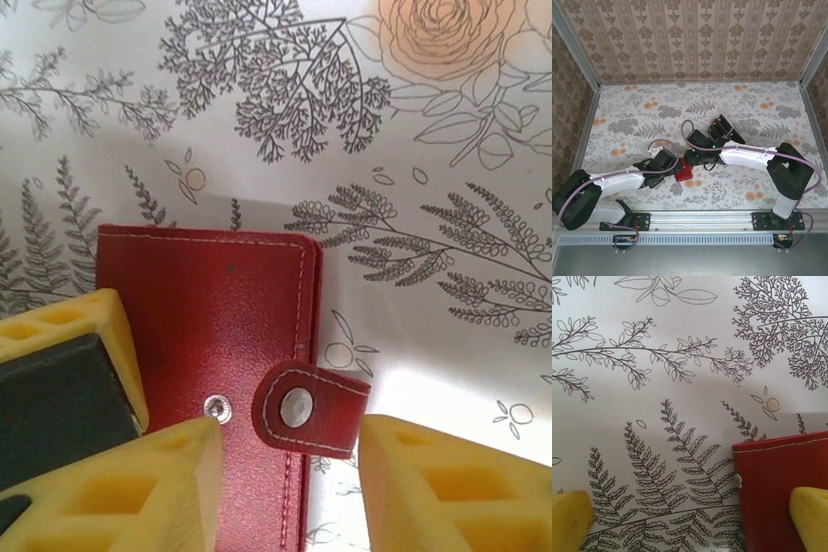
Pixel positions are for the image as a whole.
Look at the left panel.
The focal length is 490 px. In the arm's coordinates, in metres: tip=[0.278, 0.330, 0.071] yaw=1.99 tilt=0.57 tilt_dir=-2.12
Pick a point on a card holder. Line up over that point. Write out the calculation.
Card holder: pixel (213, 310)
Going straight down, the gripper lands at: (337, 389)
Gap right in the picture ≈ -0.036 m
Gap up in the picture ≈ 0.020 m
Picture right, in the arm's axes = (cos(yaw), sin(yaw)) = (cos(1.99), sin(1.99)) = (-0.407, 0.913)
Picture up, in the arm's axes = (-sin(yaw), cos(yaw)) = (-0.913, -0.407)
Move = gap right · picture right + gap up · picture up = -0.036 · (-0.407, 0.913) + 0.020 · (-0.913, -0.407) = (-0.004, -0.041) m
Goal = tip + move = (0.278, 0.330) + (-0.004, -0.041) = (0.274, 0.289) m
Length of the move = √((-0.004)² + (-0.041)²) = 0.041 m
Lined up before the move (within 0.02 m)? 0.041 ≥ 0.02, so no
